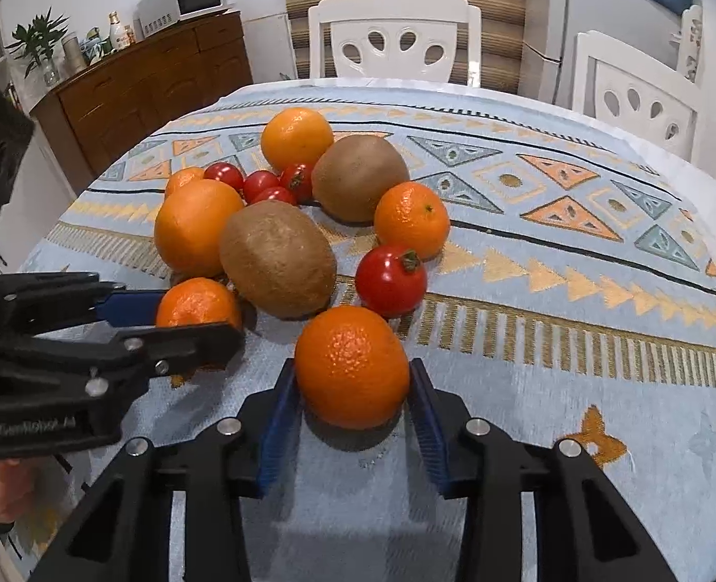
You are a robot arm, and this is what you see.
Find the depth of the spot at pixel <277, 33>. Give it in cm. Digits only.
136.2
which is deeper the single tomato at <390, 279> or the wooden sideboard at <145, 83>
wooden sideboard
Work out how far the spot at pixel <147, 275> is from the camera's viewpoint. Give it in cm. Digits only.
18.5
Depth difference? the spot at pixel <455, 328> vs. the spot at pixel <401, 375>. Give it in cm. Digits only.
4.4
